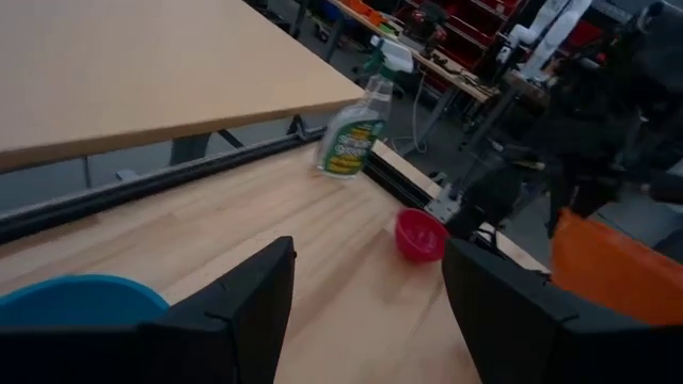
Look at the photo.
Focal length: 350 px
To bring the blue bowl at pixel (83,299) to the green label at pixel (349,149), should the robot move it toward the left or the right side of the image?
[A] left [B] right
[B] right
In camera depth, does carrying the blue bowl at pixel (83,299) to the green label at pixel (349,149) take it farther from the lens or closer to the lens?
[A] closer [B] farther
[B] farther
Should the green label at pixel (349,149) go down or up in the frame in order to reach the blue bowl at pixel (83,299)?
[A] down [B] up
[A] down
